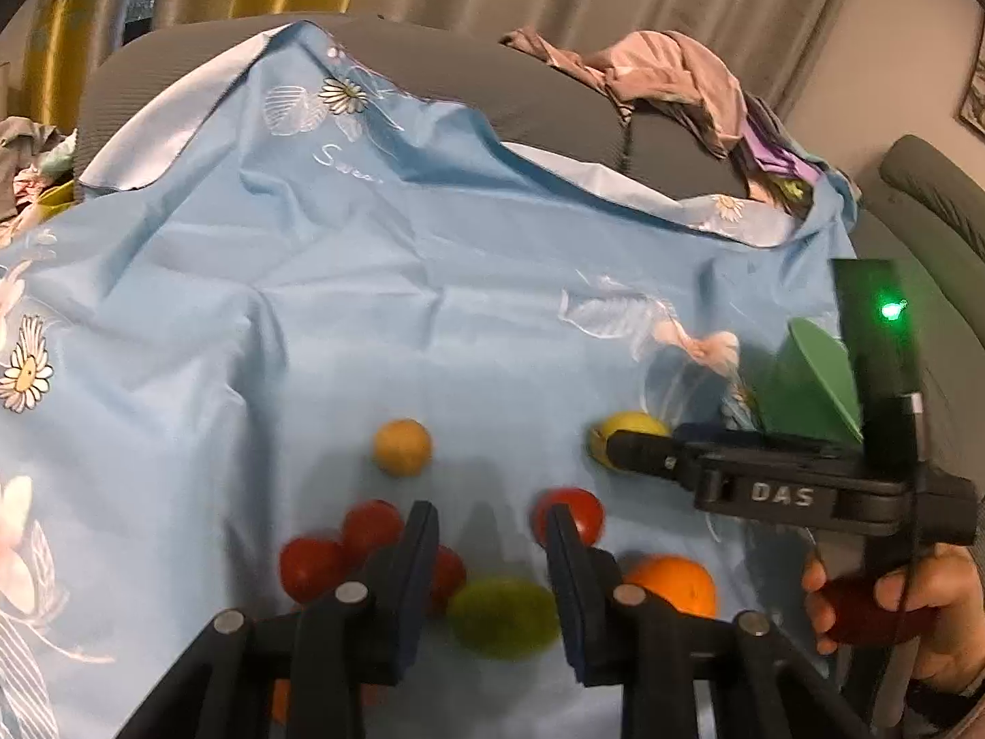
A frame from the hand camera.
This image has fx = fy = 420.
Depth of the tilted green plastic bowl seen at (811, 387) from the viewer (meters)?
0.239 m

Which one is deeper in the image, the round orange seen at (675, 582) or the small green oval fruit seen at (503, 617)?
the round orange

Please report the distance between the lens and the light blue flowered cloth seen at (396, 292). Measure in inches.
8.7 in

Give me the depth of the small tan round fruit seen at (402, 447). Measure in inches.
6.8 in

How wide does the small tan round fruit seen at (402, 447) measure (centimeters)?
2.7 cm

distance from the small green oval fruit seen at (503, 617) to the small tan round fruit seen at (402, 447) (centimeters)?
8.3 cm

